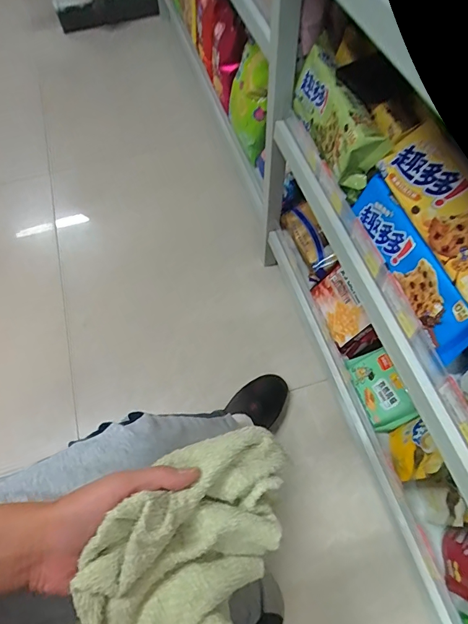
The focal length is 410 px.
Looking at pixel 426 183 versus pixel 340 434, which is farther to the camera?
pixel 340 434

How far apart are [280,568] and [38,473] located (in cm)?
52.9

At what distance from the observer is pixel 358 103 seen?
1.619ft

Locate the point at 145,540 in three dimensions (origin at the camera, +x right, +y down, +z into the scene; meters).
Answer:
(-0.056, 0.145, 0.261)

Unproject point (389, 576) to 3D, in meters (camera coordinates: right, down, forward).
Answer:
(0.254, 0.431, 0.675)

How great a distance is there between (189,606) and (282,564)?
1.643 ft

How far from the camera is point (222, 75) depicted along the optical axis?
39.21 inches

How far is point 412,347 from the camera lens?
44.2 cm

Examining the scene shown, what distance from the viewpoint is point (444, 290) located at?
1.333ft

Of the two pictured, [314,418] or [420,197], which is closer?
[420,197]

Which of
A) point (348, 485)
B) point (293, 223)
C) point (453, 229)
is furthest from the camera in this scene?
point (293, 223)

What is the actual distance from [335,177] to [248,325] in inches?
17.52

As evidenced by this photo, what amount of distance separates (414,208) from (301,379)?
486 mm

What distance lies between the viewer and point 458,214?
401 mm

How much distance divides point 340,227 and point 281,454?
314 mm

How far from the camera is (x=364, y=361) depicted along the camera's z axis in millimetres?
683

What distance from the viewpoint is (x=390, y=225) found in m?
0.46

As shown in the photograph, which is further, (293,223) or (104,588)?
(293,223)

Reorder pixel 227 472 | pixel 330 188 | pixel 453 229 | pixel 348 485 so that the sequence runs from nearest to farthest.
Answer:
pixel 227 472
pixel 453 229
pixel 330 188
pixel 348 485

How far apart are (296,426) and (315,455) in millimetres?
68

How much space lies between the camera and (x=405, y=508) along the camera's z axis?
0.58m

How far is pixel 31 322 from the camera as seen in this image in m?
1.09

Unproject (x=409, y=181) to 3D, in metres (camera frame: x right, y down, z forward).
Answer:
(0.188, -0.140, 0.441)
